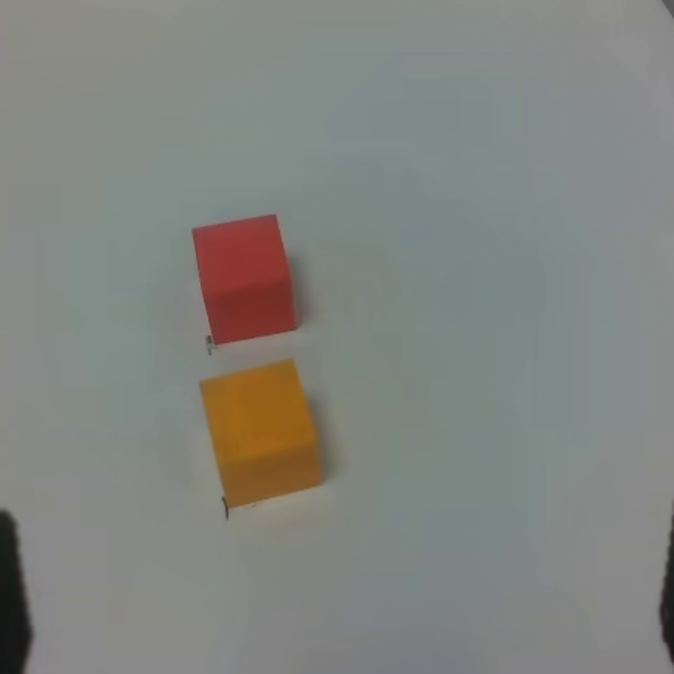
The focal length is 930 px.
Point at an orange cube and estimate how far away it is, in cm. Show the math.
Pixel: (261, 425)
Endpoints: (247, 371), (278, 496)
Size in the image = sqrt((278 - 247)**2 + (496 - 371)**2) = 129 px
Actual size ~ 5.5 cm
Depth = focal length * actual size / size in the image = 930 * 5.5 / 129 = 39.7 cm
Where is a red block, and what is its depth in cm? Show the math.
Pixel: (244, 267)
Endpoints: (234, 220), (257, 336)
Size in the image = sqrt((257 - 234)**2 + (336 - 220)**2) = 118 px
Actual size ~ 5.7 cm
Depth = focal length * actual size / size in the image = 930 * 5.7 / 118 = 44.9 cm
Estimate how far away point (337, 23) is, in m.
0.618
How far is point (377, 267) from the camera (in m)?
0.482
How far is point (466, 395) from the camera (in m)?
0.430
